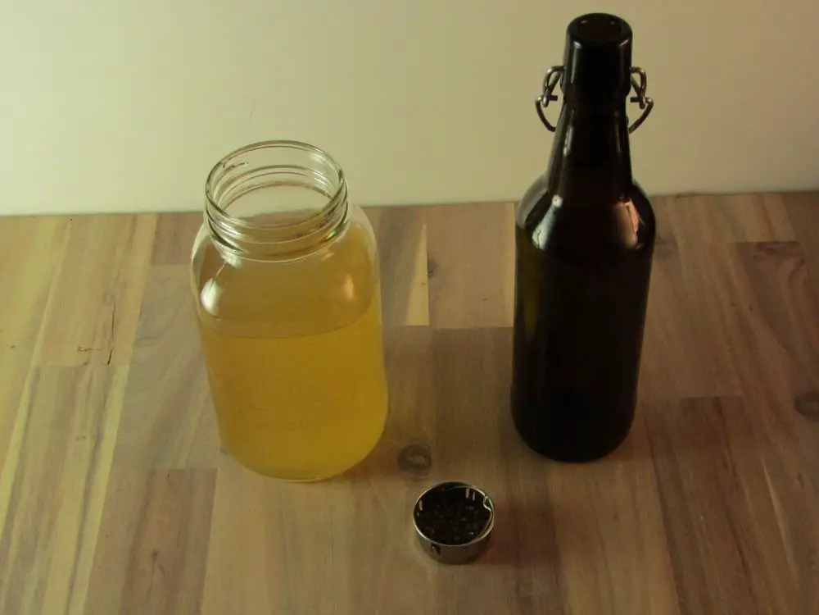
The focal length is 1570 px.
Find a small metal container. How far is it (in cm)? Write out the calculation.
Position in the image: (454, 521)
Endpoints: (449, 481), (459, 563)
Size in the image = sqrt((459 - 449)**2 + (563 - 481)**2) = 83 px
True size ~ 5.0 cm
Depth = focal length * true size / size in the image = 1570 * 5.0 / 83 = 94.6 cm
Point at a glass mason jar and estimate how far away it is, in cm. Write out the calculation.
Position in the image: (290, 313)
Endpoints: (270, 141), (309, 478)
Size in the image = sqrt((309 - 270)**2 + (478 - 141)**2) = 339 px
True size ~ 20.4 cm
Depth = focal length * true size / size in the image = 1570 * 20.4 / 339 = 94.5 cm
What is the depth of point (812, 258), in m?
1.13
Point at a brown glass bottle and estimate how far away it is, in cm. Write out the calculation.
Position in the image: (584, 260)
Endpoints: (567, 460), (600, 14)
Size in the image = sqrt((600 - 567)**2 + (460 - 14)**2) = 447 px
True size ~ 25.3 cm
Depth = focal length * true size / size in the image = 1570 * 25.3 / 447 = 88.9 cm
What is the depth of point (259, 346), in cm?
93.4
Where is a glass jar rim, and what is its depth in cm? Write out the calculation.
Position in the image: (280, 214)
Endpoints: (205, 206), (346, 189)
Size in the image = sqrt((346 - 205)**2 + (206 - 189)**2) = 142 px
True size ~ 8.6 cm
Depth = focal length * true size / size in the image = 1570 * 8.6 / 142 = 95.1 cm
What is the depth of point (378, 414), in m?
1.00
